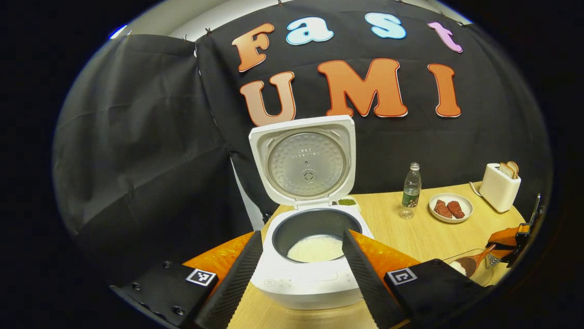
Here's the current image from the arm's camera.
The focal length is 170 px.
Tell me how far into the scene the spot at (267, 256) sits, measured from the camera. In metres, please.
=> 0.285 metres
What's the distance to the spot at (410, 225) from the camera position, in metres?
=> 0.423 metres
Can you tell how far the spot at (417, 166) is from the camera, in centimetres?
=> 41.2 centimetres
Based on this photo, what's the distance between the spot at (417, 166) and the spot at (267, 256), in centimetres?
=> 50.0 centimetres
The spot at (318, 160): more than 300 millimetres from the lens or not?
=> yes
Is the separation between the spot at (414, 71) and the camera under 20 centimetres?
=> no
